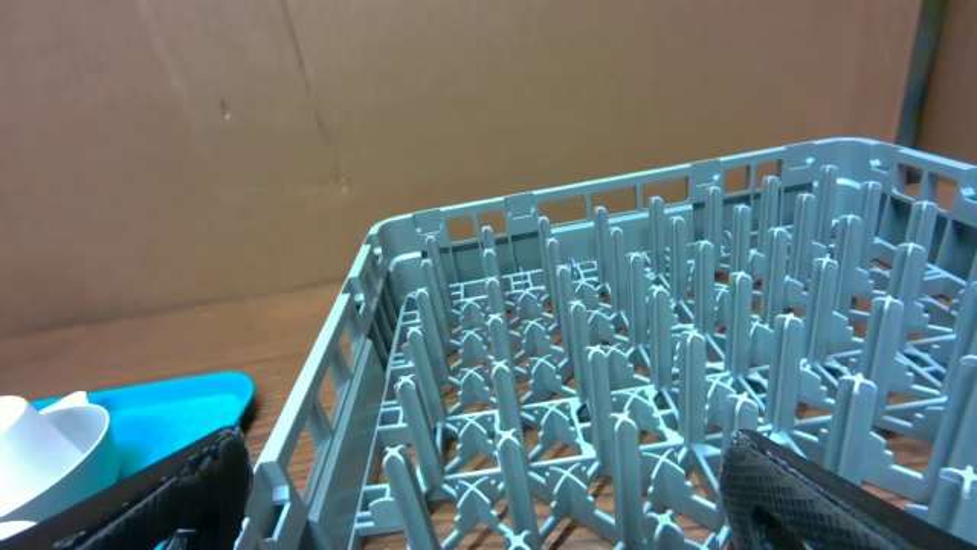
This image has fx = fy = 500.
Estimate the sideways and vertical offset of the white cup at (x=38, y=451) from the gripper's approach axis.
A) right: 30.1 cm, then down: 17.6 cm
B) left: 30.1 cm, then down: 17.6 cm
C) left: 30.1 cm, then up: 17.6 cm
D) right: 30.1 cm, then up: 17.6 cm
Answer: B
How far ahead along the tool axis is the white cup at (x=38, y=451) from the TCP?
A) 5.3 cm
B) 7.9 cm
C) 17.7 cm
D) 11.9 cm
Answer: C
